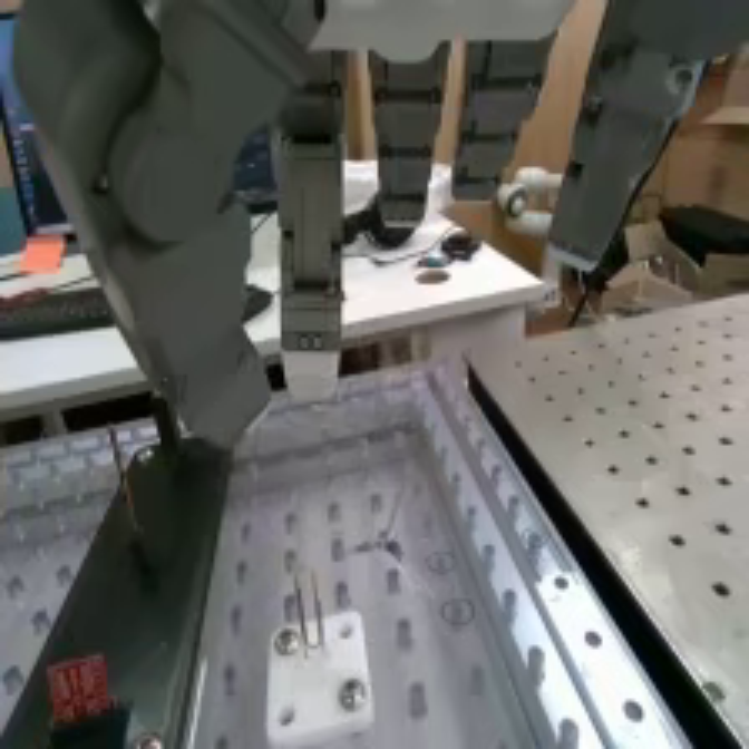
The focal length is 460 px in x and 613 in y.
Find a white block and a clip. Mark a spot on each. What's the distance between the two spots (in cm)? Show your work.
White block: pixel (319, 683), depth ≈ 17.8 cm
Clip: pixel (319, 613), depth ≈ 19.9 cm
Gap across the image ≈ 1.3 cm
Depth gap = 19.9 − 17.8 = 2.1 cm
Total distance = √(gap across the image² + depth gap²) = √(1.3² + 2.1²) = 2.5 cm
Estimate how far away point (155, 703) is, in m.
0.178
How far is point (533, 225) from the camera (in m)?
2.468
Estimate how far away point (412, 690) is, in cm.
18.0
